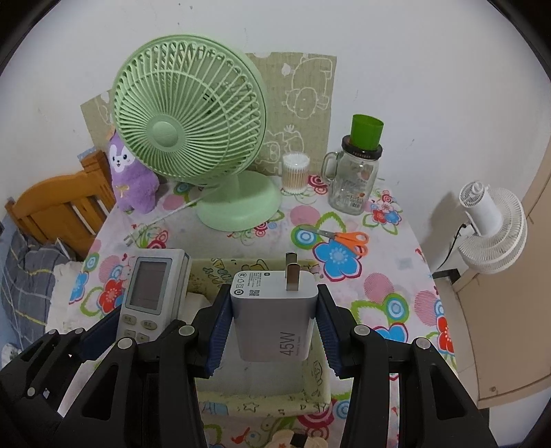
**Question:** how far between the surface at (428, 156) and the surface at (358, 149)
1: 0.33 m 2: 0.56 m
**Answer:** 1

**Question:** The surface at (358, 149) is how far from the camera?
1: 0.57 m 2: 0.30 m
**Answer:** 2

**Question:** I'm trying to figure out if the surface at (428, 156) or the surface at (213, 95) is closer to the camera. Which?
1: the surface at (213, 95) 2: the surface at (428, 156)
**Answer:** 1

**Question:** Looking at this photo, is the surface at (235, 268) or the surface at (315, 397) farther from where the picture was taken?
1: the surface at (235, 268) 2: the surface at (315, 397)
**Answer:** 1

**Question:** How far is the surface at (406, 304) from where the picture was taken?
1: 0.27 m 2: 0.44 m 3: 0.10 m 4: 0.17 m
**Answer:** 1

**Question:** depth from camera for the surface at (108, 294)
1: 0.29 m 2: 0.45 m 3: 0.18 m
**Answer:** 1

